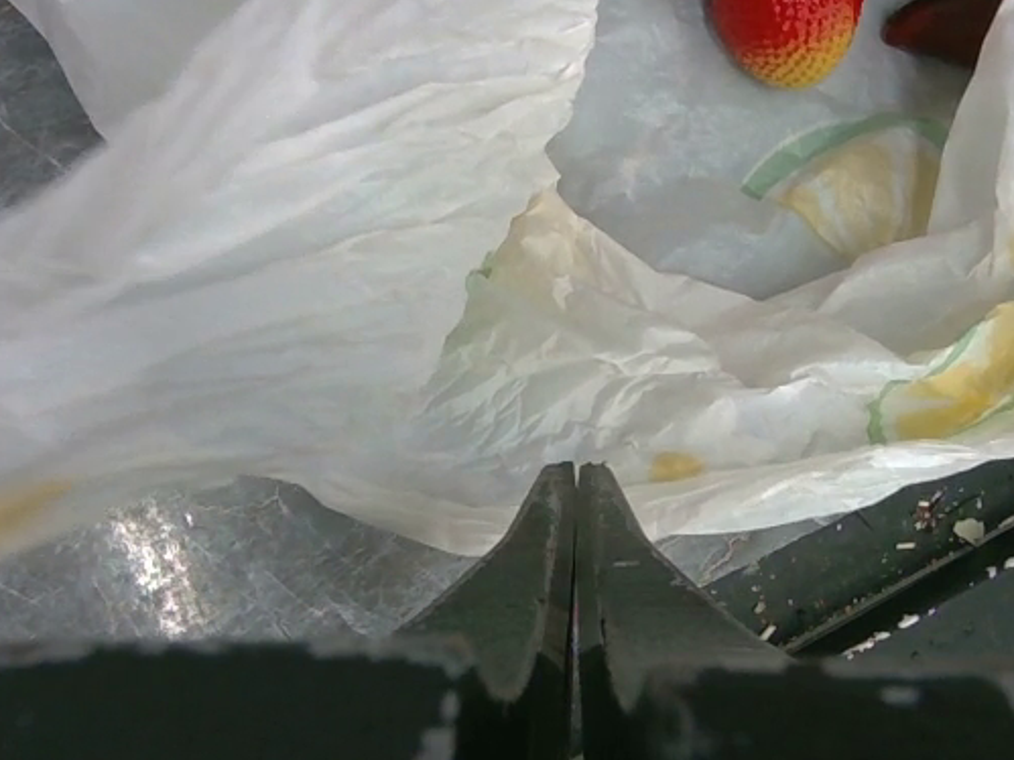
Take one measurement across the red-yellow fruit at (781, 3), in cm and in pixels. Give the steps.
Actual size ~ 3.7 cm
Edges: (708, 3), (860, 3)
Size in the image = 860 - 708 = 152 px
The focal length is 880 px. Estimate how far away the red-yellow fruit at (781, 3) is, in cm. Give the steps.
Depth = focal length * actual size / size in the image = 880 * 3.7 / 152 = 21.4 cm
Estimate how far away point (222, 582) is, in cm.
19.5
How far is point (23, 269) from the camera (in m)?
0.144
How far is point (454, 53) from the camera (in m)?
0.140
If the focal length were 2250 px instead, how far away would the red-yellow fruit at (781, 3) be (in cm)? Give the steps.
Depth = focal length * actual size / size in the image = 2250 * 3.7 / 152 = 54.8 cm
